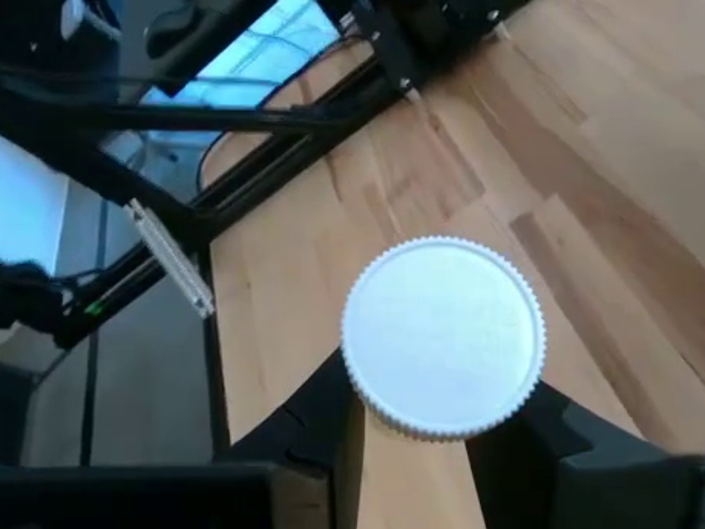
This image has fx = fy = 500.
Please check if the white cap at (443,322)'s width goes beyond 16mm.
yes
What's the depth of the white cap at (443,322) in this frame?
about 66mm
